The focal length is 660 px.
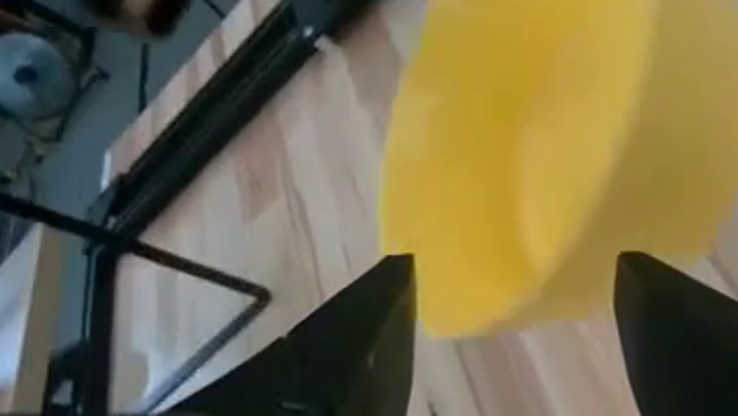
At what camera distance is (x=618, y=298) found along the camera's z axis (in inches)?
4.01

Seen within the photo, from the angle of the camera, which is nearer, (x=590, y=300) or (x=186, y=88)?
(x=590, y=300)

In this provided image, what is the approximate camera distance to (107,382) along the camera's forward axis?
583mm

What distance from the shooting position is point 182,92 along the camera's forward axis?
721mm

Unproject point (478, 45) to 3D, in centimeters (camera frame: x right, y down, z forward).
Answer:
(3.5, -5.2, 20.7)

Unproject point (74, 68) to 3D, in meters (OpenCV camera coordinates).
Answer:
(-1.649, -0.799, 3.952)

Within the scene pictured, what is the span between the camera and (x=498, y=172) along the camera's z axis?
20.7 cm

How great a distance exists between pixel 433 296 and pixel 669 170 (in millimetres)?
73

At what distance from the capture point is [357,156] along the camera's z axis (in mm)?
444

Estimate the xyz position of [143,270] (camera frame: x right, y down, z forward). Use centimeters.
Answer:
(-19.5, 5.4, 61.9)

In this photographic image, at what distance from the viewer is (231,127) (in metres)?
0.584

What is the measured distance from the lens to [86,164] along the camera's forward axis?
3.503 m

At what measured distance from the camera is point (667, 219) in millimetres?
129

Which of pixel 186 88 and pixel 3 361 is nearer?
pixel 3 361

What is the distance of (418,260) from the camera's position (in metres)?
0.191

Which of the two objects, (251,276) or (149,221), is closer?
(251,276)

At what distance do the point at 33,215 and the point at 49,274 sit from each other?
1.68 inches

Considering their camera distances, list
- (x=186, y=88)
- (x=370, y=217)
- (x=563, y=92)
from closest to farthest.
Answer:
(x=563, y=92), (x=370, y=217), (x=186, y=88)

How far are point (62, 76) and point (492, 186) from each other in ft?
13.515

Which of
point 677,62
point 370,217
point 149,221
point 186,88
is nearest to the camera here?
point 677,62

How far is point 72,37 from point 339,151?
14.401 ft

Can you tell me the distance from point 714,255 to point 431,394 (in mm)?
149

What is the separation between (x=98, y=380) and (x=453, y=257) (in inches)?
18.74
